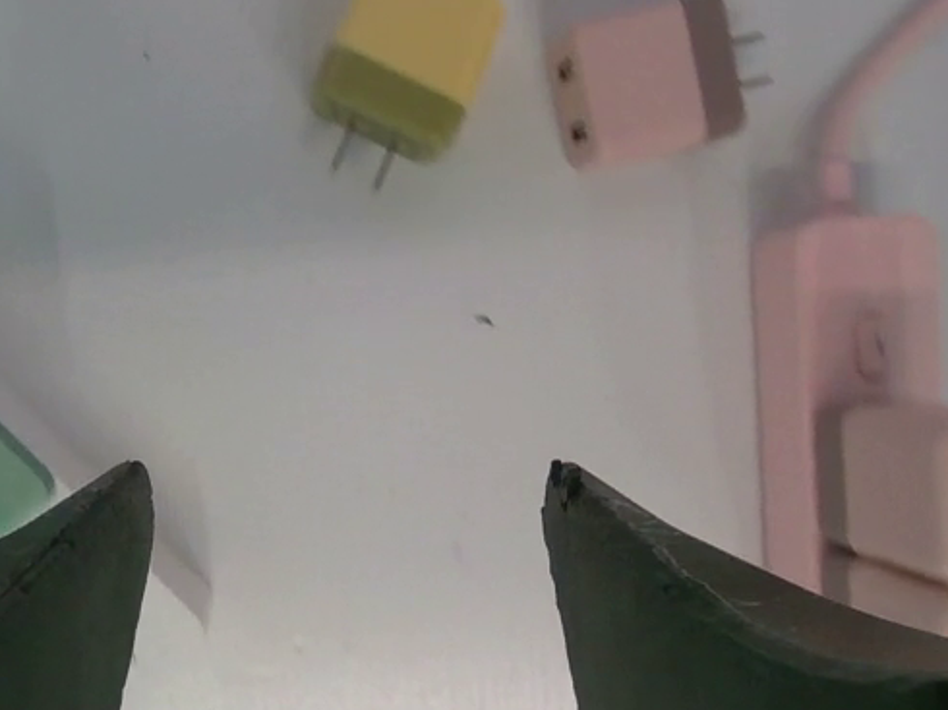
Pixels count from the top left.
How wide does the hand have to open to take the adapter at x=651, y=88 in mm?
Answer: Around 51 mm
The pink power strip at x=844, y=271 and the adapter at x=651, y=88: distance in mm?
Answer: Around 78 mm
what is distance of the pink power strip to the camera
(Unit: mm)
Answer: Around 239 mm
